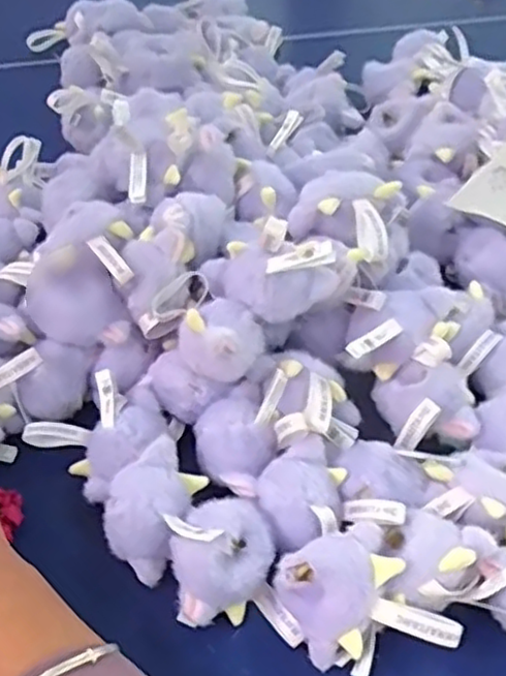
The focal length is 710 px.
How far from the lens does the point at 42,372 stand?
0.44 metres

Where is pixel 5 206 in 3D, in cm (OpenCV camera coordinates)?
(-19.7, -10.3, 55.6)

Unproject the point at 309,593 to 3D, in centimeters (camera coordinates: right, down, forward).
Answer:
(2.8, 13.4, 37.1)

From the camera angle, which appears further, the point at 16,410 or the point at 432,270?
the point at 432,270

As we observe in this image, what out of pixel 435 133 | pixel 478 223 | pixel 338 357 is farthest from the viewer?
pixel 435 133

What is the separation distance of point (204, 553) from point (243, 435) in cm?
8.0

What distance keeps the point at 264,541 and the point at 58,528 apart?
0.405ft

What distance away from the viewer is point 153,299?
0.45m

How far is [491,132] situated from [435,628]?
402 mm

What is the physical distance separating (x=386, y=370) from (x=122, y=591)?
0.22 meters

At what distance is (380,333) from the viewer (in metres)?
0.47

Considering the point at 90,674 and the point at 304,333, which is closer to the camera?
the point at 90,674

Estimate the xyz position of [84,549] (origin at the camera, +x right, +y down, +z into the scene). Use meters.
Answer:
(-0.099, 0.125, 0.399)

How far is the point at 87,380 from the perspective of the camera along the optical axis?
46.1 cm

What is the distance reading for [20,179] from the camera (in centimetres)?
57.8

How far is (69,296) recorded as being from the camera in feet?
1.49

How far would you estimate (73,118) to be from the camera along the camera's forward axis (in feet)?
2.12

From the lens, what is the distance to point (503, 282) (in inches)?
21.73

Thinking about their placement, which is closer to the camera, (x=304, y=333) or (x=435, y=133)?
(x=304, y=333)

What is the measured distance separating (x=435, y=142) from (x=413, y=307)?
0.21 metres

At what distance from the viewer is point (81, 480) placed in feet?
1.39

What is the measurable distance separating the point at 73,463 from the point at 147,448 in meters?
0.05

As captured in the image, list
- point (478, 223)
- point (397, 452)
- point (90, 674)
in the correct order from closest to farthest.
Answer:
1. point (90, 674)
2. point (397, 452)
3. point (478, 223)
